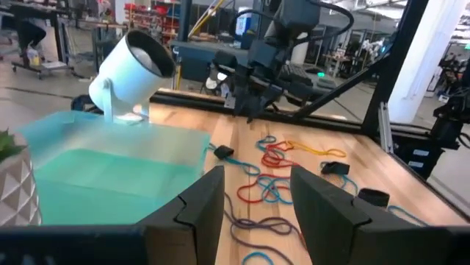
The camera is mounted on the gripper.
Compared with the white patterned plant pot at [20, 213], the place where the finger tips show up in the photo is higher.
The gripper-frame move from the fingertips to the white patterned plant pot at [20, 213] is 17 centimeters left, 6 centimeters down and 4 centimeters forward.
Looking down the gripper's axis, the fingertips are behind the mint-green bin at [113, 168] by 24 centimeters.
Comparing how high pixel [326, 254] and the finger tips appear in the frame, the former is lower.
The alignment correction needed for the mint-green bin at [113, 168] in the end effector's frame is 21 centimeters left and 12 centimeters down.
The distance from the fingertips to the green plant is 19 centimeters.
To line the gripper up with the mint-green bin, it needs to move 21 centimeters left.
